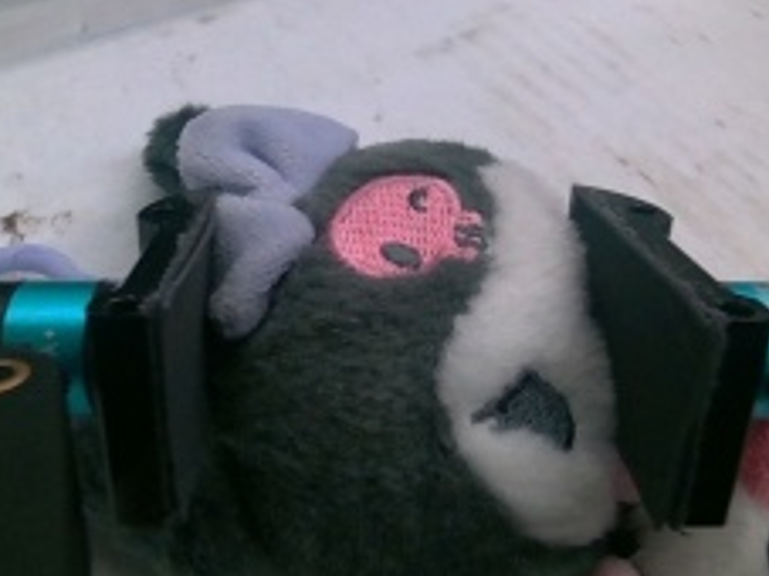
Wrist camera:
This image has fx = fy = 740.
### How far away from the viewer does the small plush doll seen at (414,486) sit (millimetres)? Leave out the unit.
81

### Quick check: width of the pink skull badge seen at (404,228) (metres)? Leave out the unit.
0.020

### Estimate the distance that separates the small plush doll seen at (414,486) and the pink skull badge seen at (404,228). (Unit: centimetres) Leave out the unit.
3.2

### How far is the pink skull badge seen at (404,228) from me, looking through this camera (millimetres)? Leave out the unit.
95

